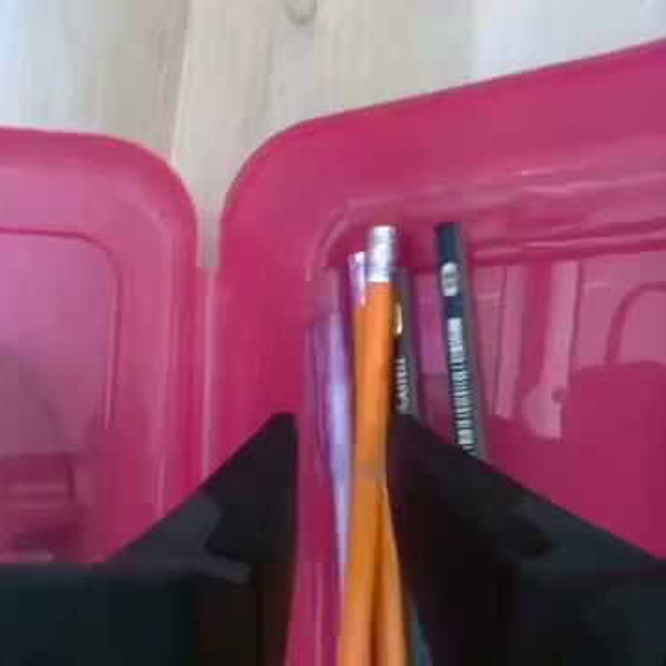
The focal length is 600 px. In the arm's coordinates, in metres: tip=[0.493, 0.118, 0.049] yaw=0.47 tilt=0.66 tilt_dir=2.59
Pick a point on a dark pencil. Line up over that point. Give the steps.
Dark pencil: pixel (456, 352)
Spot straight below the gripper: (399, 447)
Offset right in the image ≈ 0.016 m
Offset up in the image ≈ 0.021 m
Image right, in the arm's axes = (cos(yaw), sin(yaw)) = (cos(0.47), sin(0.47)) = (0.892, 0.453)
Image up, in the arm's axes = (-sin(yaw), cos(yaw)) = (-0.453, 0.892)
Move = offset right × image right + offset up × image up = 0.016 × (0.892, 0.453) + 0.021 × (-0.453, 0.892) = (0.005, 0.026) m
New position = tip + move = (0.493, 0.118) + (0.005, 0.026) = (0.498, 0.144) m
Distance to move = √(0.005² + 0.026²) = 0.026 m
Lined up before the move (within 0.02 m)? 0.026 ≥ 0.02, so no
